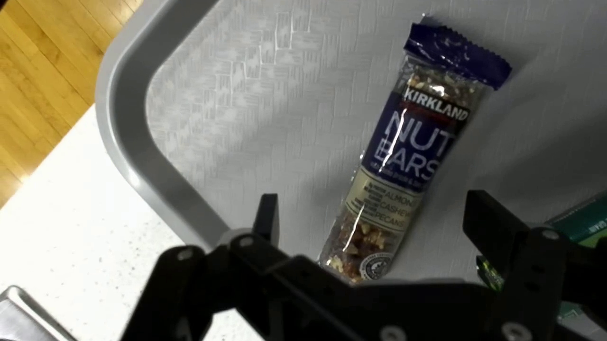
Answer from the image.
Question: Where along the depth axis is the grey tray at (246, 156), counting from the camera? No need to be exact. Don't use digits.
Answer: Twenty centimetres

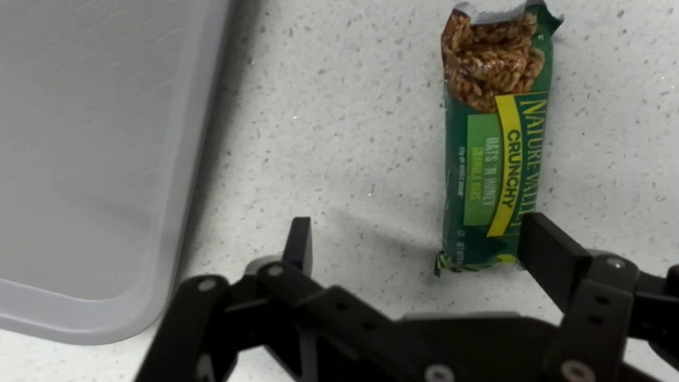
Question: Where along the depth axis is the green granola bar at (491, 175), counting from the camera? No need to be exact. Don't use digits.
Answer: Seventeen centimetres

